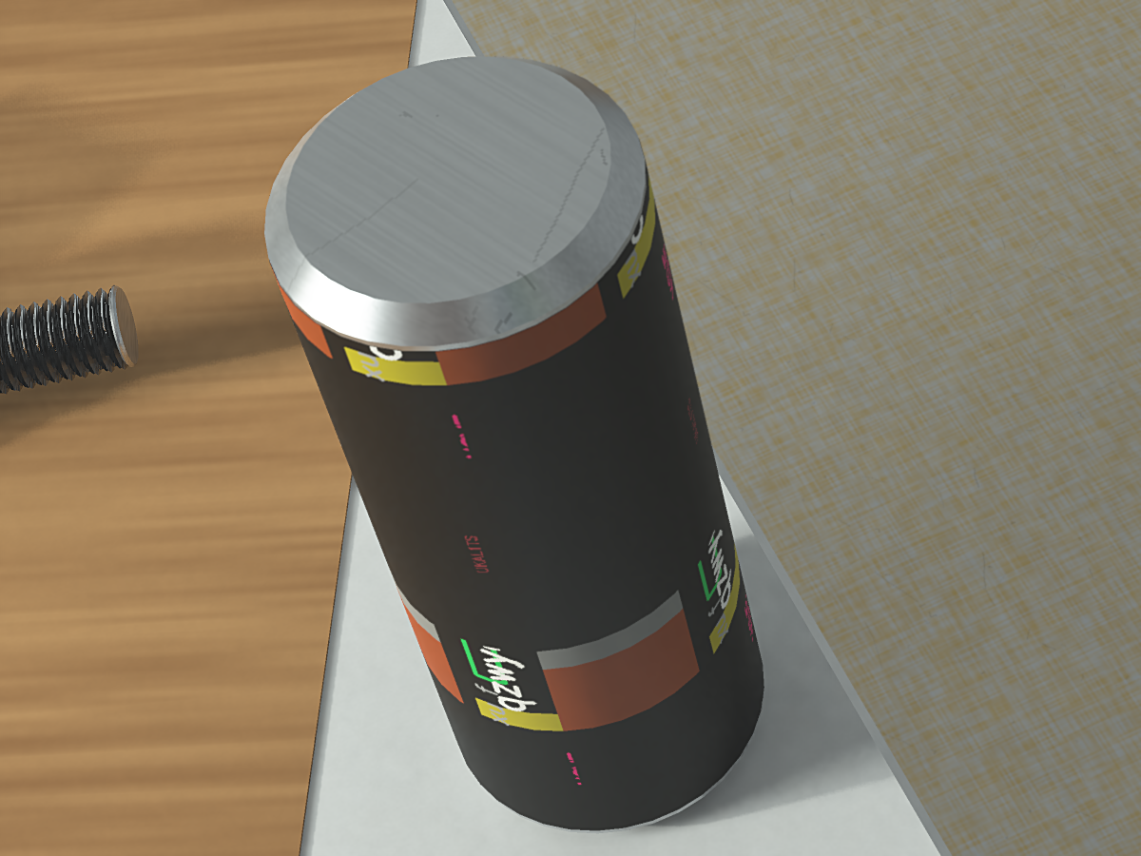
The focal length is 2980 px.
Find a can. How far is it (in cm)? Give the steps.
Location: (526, 431)
Opposite edges: (366, 510), (696, 380)
Apparent span = √((696 − 366)² + (510 − 380)²) = 355 px
Actual span ≈ 5.2 cm
Distance = focal length × actual span ÷ apparent span = 2980 × 5.2 ÷ 355 = 43.7 cm
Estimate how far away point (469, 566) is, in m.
0.43
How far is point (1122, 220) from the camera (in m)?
1.80
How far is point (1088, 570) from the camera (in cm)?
164.6
